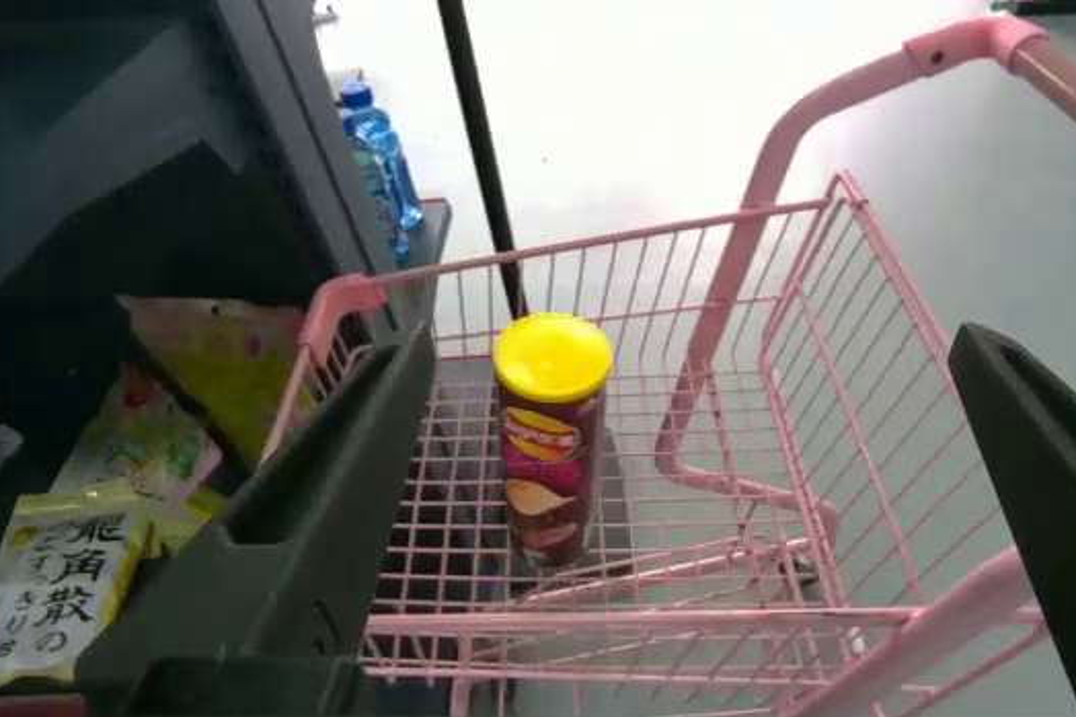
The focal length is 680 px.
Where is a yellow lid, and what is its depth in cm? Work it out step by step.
Pixel: (553, 350)
Edges: (493, 357), (610, 357)
Span in the image = 610 − 493 = 117 px
Actual span ≈ 6.8 cm
Depth = focal length × actual span / span in the image = 680 × 6.8 / 117 = 39.5 cm
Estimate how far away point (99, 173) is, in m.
0.360
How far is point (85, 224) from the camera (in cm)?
56.1
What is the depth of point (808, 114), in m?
0.550
